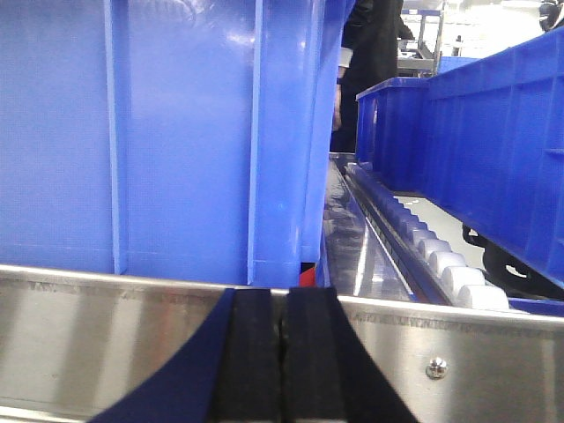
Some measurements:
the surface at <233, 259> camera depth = 0.235 m
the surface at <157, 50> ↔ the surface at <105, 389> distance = 0.171 m
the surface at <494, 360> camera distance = 0.209 m
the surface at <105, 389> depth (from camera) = 0.222 m
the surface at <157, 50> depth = 0.213 m
